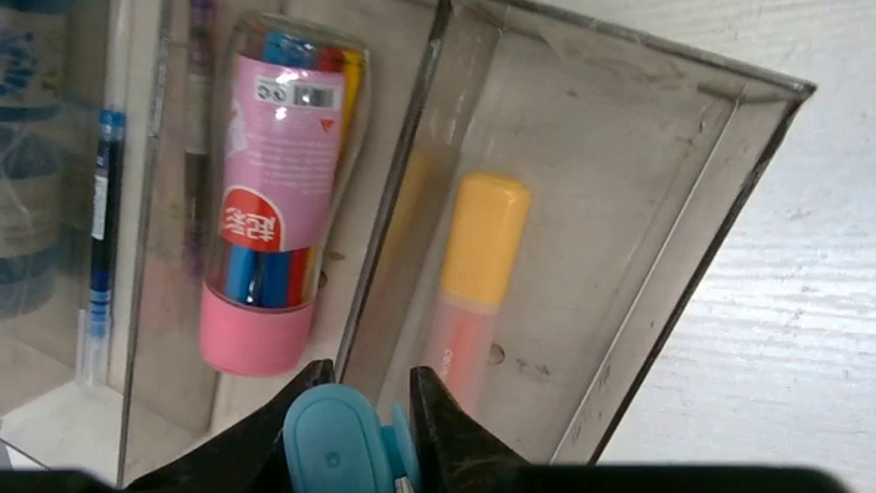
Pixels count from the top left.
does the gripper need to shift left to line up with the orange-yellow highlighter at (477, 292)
no

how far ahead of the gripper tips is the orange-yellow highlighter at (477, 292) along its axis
50 mm.

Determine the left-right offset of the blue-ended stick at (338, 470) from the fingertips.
3 mm to the left, roughly.

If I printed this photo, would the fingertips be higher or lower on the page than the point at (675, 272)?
The fingertips are lower in the photo.

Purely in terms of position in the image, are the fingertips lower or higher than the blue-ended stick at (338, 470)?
In the image, the fingertips appear higher than the blue-ended stick at (338, 470).

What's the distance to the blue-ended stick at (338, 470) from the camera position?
92 mm from the camera.

